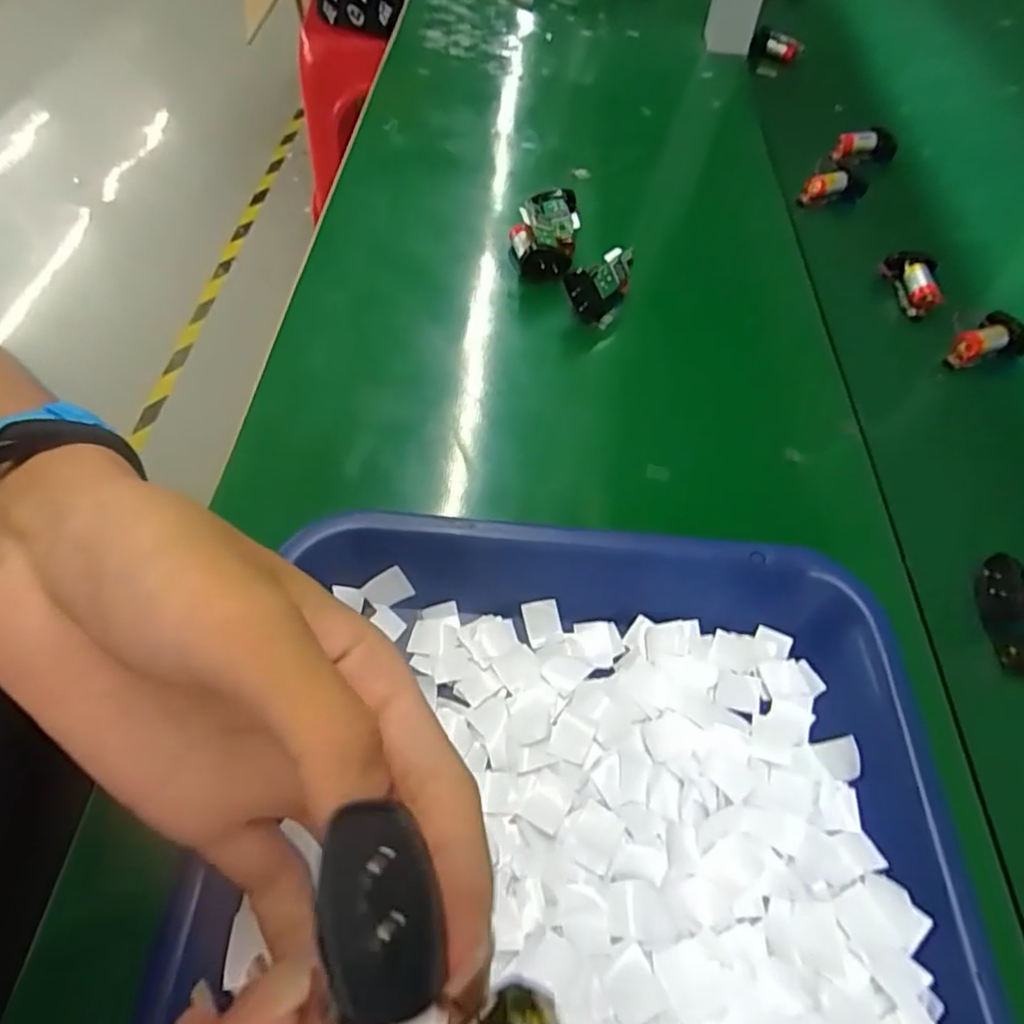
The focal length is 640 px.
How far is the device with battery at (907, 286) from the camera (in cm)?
43.4
